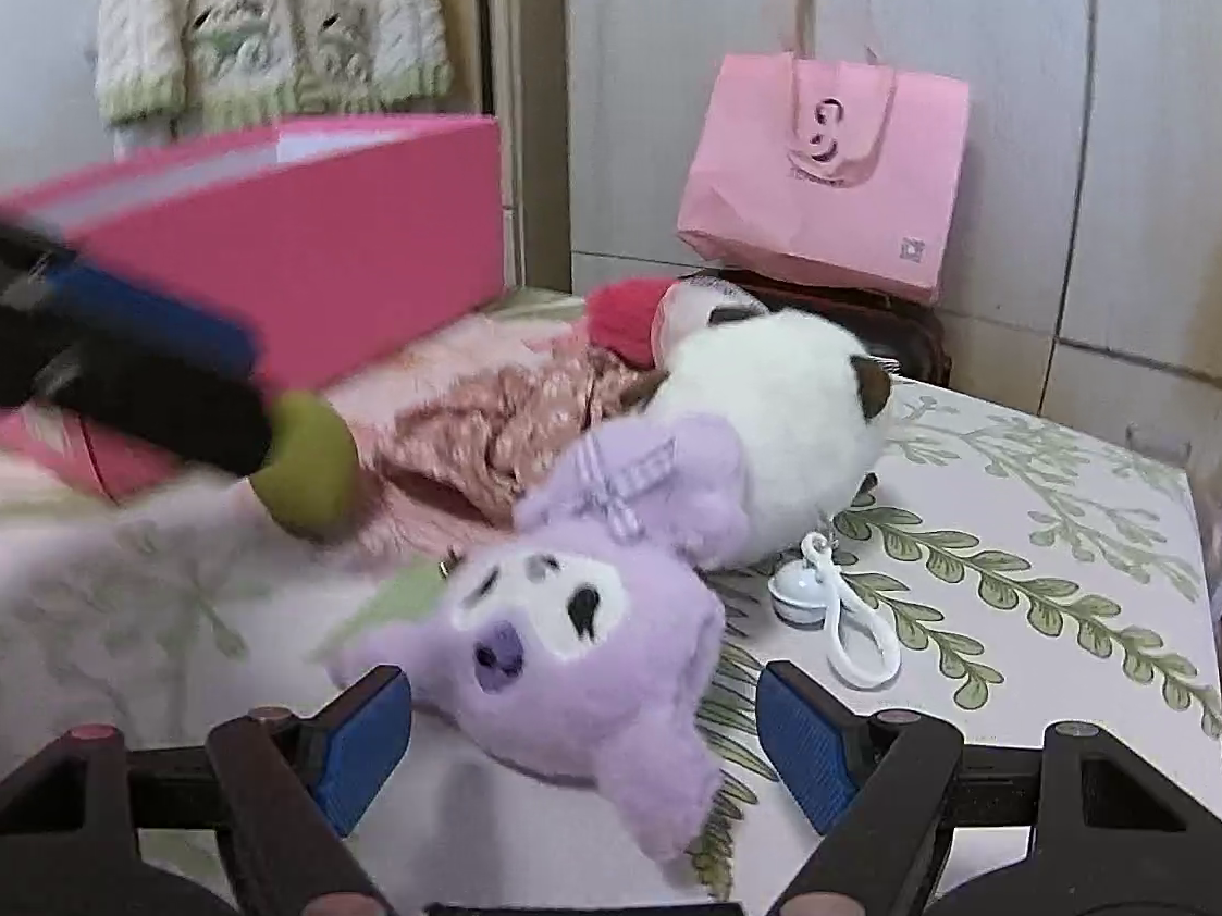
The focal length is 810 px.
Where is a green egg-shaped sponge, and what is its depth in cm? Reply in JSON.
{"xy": [311, 461], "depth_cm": 26.1}
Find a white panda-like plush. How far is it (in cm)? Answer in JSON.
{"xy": [774, 411], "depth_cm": 21.5}
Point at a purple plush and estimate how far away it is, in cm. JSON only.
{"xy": [568, 641], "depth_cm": 17.1}
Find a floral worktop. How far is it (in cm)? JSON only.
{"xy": [1057, 553], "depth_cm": 25.6}
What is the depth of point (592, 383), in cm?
27.7
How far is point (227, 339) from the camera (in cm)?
17.9
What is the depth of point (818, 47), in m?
0.871
